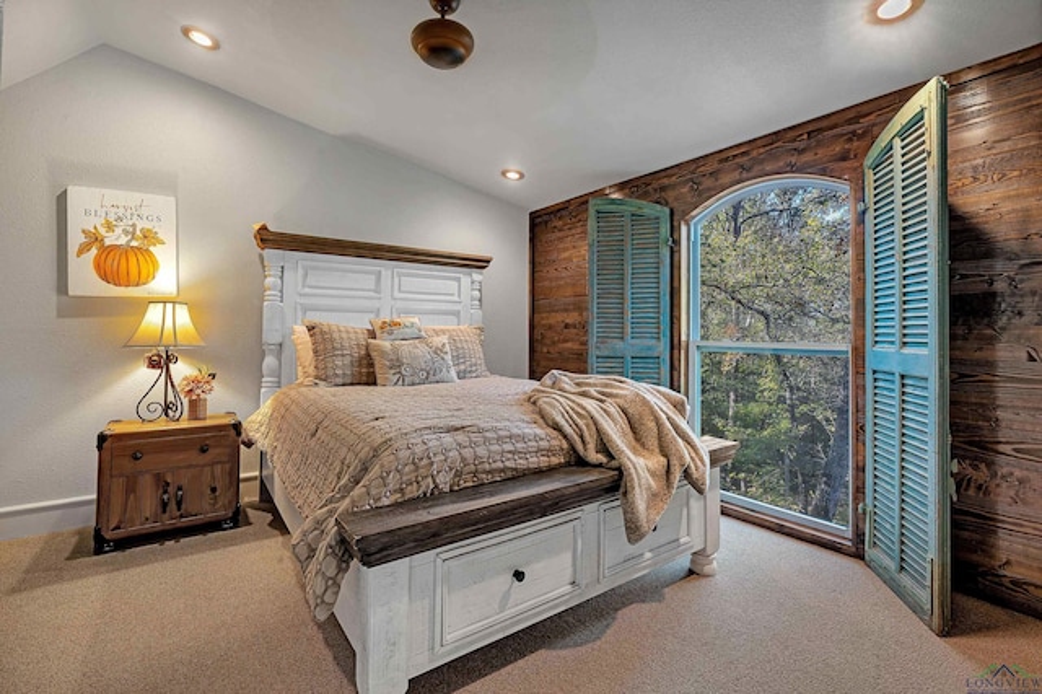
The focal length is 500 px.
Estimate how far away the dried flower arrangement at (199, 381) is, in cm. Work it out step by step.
Edges: (178, 383), (215, 383)
Physical span: about 21.6 cm
Apparent span = 215 - 178 = 37 px
Depth = focal length * physical span / apparent span = 500 * 21.6 / 37 = 291.9 cm
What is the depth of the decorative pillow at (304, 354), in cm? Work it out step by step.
Edges: (299, 324), (307, 382)
Physical span: about 38.1 cm
Apparent span = sqrt((307 - 299)^2 + (382 - 324)^2) = 59 px
Depth = focal length * physical span / apparent span = 500 * 38.1 / 59 = 322.9 cm
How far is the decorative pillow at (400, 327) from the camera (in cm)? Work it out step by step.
Edges: (372, 330), (422, 327)
Physical span: about 34.1 cm
Apparent span = sqrt((422 - 372)^2 + (330 - 327)^2) = 50 px
Depth = focal length * physical span / apparent span = 500 * 34.1 / 50 = 341.0 cm
